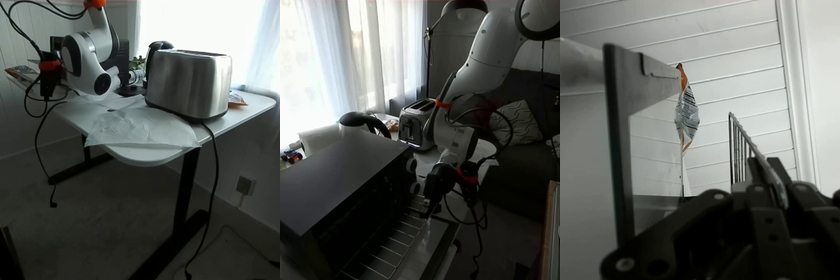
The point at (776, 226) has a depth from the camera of 9.2 centimeters.
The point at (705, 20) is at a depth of 102.5 centimeters.
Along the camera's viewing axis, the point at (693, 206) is 11.3 centimeters out.
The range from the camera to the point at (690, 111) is 48.2 centimeters.
